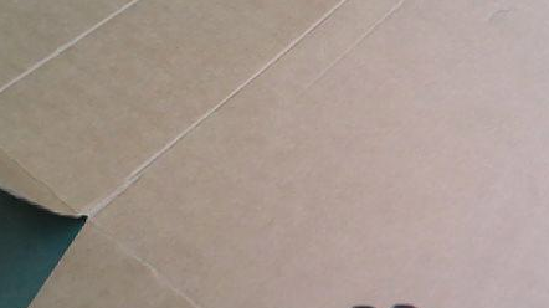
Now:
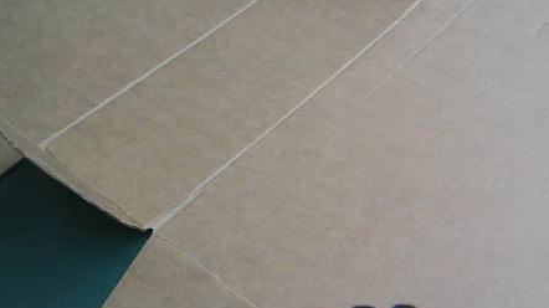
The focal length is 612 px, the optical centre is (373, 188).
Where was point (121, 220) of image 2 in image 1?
[48, 208]
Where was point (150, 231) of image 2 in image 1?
[85, 218]
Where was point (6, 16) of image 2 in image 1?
out of view
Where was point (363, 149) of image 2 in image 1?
[308, 139]
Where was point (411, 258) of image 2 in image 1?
[351, 259]
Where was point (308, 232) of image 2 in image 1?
[249, 227]
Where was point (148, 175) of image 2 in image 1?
[81, 155]
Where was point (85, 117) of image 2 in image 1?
[11, 83]
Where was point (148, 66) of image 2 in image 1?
[80, 27]
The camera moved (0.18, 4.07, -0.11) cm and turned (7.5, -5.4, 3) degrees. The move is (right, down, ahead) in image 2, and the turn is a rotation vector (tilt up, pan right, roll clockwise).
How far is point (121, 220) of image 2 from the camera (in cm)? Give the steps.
In image 1: (48, 208)
Lens distortion: small
With the camera's turn undone = (48, 208) rotated by (-7.5, 5.4, -3) degrees = (118, 301)
Parallax in y = 301 − 220 = 81 px
Pixels from centre = 301 − 188 = 113 px
Depth = (focal length × move down − pixels from centre × move ahead) / parallax = (612 × 4.07 − 113 × (-0.11)) / 81 = (2490.84 − (-12.43)) / 81 = 2503.27 / 81 = 30.9 cm
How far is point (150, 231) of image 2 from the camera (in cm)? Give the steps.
In image 1: (85, 218)
Lens distortion: small
With the camera's turn undone = (85, 218) rotated by (-7.5, 5.4, -3) degrees = (153, 310)
Parallax in y = 310 − 231 = 79 px
Pixels from centre = 310 − 188 = 122 px
Depth = (focal length × move down − pixels from centre × move ahead) / parallax = (612 × 4.07 − 122 × (-0.11)) / 79 = (2490.84 − (-13.42)) / 79 = 2504.26 / 79 = 31.7 cm
